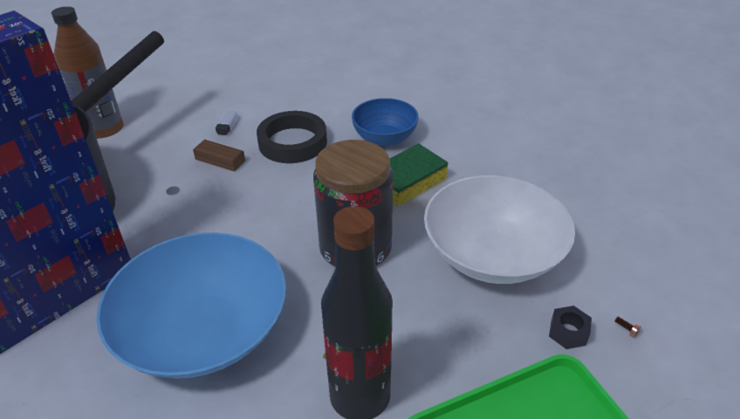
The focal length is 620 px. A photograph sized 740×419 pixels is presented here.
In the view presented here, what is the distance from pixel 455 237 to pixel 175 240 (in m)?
0.331

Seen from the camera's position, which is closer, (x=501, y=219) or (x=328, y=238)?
(x=328, y=238)

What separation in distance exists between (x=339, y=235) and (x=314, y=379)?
229 millimetres

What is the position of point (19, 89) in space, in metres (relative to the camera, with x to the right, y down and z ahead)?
(-0.306, -0.105, 0.544)

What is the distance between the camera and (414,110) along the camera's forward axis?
0.926 meters

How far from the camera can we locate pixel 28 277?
2.081ft

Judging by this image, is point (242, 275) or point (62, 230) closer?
point (62, 230)

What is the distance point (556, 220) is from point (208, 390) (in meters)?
0.435

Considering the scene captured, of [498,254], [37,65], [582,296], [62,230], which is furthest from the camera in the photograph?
[498,254]

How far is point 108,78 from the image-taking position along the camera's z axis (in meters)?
0.835

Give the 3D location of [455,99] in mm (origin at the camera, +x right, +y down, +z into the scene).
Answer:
(139, -181, 1020)

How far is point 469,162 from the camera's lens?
891 mm

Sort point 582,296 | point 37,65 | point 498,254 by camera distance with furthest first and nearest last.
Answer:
1. point 498,254
2. point 582,296
3. point 37,65

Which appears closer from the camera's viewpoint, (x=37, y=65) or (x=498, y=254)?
(x=37, y=65)

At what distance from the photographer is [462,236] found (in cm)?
76.9

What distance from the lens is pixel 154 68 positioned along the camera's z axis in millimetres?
1106

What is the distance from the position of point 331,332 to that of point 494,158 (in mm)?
472

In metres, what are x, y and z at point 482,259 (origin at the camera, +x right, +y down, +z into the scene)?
(0.133, 0.060, 0.742)

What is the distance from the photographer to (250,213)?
0.814 metres

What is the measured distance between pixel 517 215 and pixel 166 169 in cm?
48.9

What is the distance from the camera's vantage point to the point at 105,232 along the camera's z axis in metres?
0.681

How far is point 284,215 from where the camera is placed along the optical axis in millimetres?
810

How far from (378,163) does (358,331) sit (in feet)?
0.745
